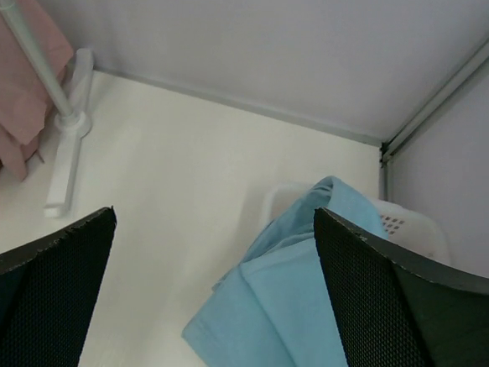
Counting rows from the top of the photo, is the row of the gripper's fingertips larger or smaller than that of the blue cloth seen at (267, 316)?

The row number is smaller for the gripper's fingertips.

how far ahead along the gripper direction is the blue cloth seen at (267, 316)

Roughly 1.1 in ahead of the tips.

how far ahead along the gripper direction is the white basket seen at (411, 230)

Roughly 6.2 in ahead of the tips.

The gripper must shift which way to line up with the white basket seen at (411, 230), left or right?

Right, I think.

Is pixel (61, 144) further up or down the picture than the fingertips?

Pixel (61, 144) is further up in the picture.

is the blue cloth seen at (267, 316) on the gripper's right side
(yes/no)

Yes.

